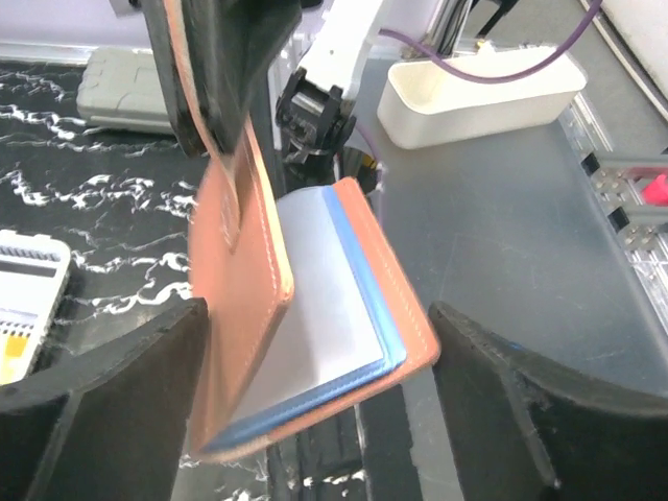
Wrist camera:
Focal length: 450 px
Prompt: Distance of the spot at column 495, row 360 from the lens? A rough figure will do.
Response: About 0.10 meters

Prompt: Does the camera see the spot at column 484, row 193 at a greater distance than the spot at column 223, row 427? Return a boolean.
Response: True

Prompt: Taking depth into account, what's the distance between the spot at column 495, row 360 and the spot at column 223, row 427? A rough figure will do.
Response: About 0.08 meters

Prompt: How much farther into the scene does the spot at column 616, row 299 lie than the spot at column 547, row 432? A rough figure will do.
Response: About 0.55 meters

Prompt: How far away from the viewer does the spot at column 519, row 302 sit? A rough figure will do.
Response: About 0.59 meters

Prompt: How far from the spot at column 127, row 111 is the spot at column 616, row 299? A rough figure will do.
Response: About 0.70 meters

Prompt: Looking at this photo, what's the depth of the spot at column 127, row 111? A rough figure will do.
Response: About 0.58 meters

